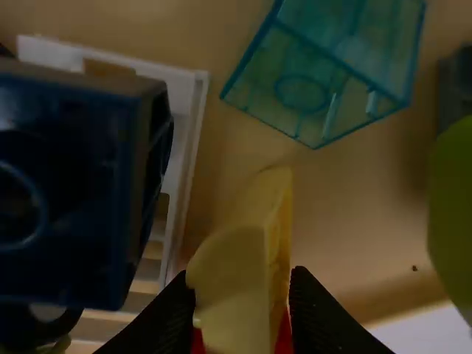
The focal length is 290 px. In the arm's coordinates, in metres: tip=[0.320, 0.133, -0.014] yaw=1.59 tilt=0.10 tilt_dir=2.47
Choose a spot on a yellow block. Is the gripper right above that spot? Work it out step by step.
Yellow block: at (236, 283)
Spot straight below the gripper: (243, 284)
Offset right in the picture ~ -0.003 m
Offset up in the picture ~ 0.018 m
Picture right, in the arm's axes = (cos(yaw), sin(yaw)) = (cos(1.59), sin(1.59)) = (-0.019, 1.000)
Picture up, in the arm's axes = (-sin(yaw), cos(yaw)) = (-1.000, -0.019)
Move = offset right * picture right + offset up * picture up = -0.003 * (-0.019, 1.000) + 0.018 * (-1.000, -0.019) = (-0.018, -0.003) m
New position = tip + move = (0.320, 0.133) + (-0.018, -0.003) = (0.302, 0.130) m
Distance to move = sqrt((-0.018)**2 + (-0.003)**2) = 0.018 m
Lined up (within 0.02 m)? 0.018 < 0.02, so yes
